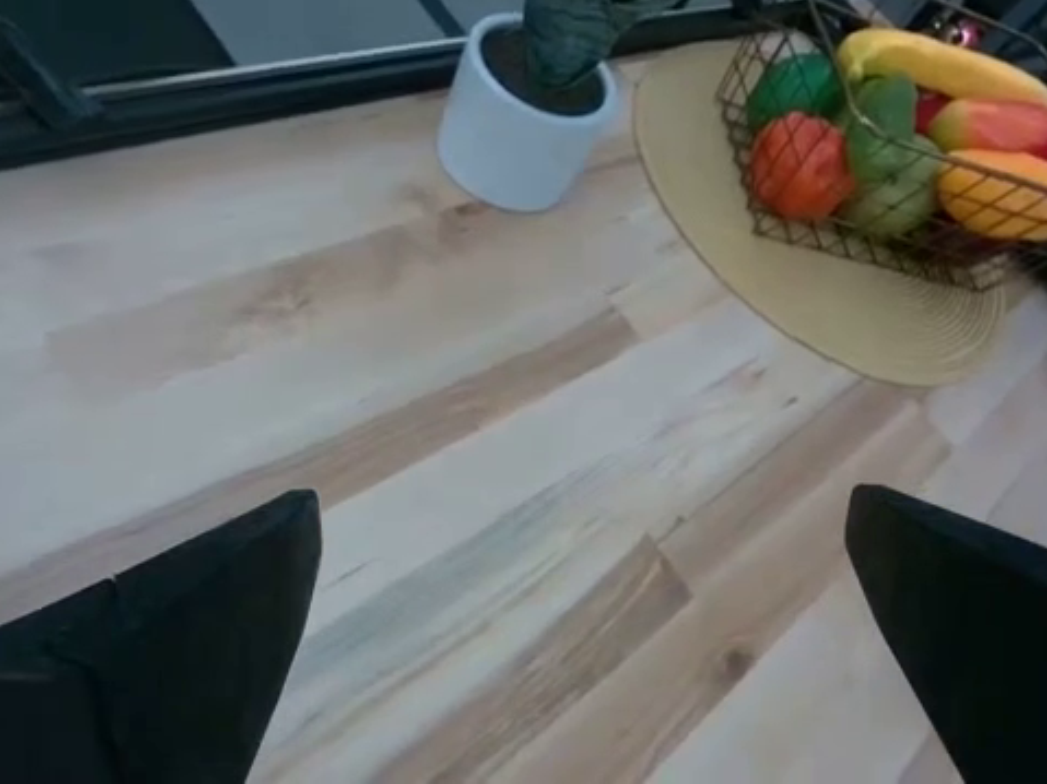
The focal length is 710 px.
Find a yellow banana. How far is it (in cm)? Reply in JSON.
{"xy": [954, 70], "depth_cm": 54.0}
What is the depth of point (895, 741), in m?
0.363
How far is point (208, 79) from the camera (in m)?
0.394
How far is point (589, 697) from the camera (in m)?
0.318
